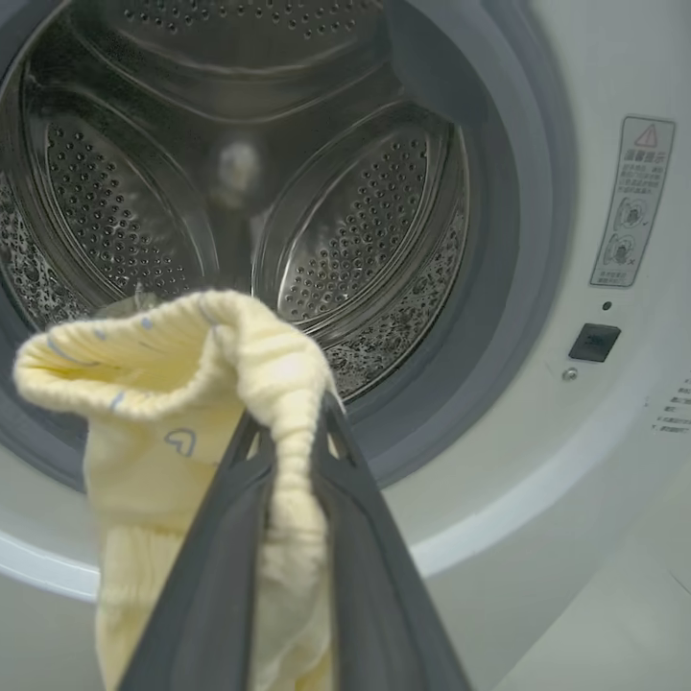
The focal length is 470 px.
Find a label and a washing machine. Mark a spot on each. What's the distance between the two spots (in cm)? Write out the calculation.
Label: at (647, 140), depth ≈ 21.0 cm
Washing machine: at (536, 190), depth ≈ 21.4 cm
Offset across the image ≈ 5.5 cm
Depth offset = 21.4 - 21.0 = 0.4 cm
Distance = sqrt(offset across the image^2 + depth offset^2) = sqrt(5.5^2 + 0.4^2) = 5.5 cm
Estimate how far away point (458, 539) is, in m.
0.337
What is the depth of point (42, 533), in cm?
31.7
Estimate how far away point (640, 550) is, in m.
0.776
